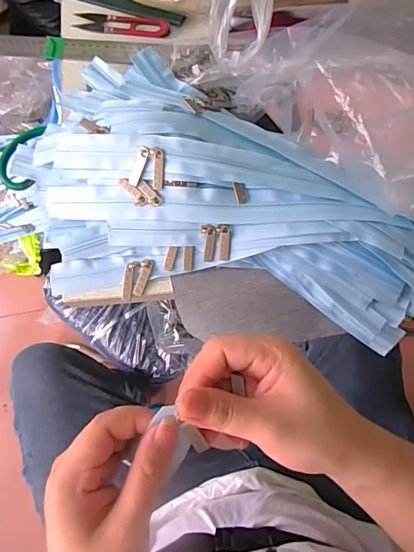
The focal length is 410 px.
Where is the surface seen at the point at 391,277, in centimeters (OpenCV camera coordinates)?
(17.8, 0.0, 40.4)

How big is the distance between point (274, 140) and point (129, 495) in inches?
13.25

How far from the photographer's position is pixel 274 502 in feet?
1.45

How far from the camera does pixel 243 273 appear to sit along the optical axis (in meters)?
0.42

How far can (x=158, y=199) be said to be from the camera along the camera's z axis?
1.269 ft

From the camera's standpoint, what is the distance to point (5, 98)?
3.289ft

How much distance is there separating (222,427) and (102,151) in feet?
0.91

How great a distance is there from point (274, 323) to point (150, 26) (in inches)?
15.08

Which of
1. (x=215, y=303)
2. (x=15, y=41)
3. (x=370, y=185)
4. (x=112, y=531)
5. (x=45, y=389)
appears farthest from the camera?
(x=45, y=389)

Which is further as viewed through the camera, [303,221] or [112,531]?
[303,221]

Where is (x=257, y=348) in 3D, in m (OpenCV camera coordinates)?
(0.033, 0.047, 0.275)

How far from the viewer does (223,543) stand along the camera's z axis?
389 millimetres

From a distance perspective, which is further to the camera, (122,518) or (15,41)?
(15,41)

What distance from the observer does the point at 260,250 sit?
1.317 feet

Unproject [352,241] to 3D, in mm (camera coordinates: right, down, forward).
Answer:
(137, -34, 393)

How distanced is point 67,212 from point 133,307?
649 mm

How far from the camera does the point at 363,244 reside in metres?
0.39

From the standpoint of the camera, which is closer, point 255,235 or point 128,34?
point 255,235

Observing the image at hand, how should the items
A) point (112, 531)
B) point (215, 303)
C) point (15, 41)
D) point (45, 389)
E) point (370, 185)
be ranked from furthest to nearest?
point (45, 389)
point (15, 41)
point (215, 303)
point (370, 185)
point (112, 531)

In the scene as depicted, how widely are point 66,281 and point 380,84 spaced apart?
389 millimetres

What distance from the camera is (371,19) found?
0.37m

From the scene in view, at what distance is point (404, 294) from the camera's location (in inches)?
16.25

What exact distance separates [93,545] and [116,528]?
0.58 inches
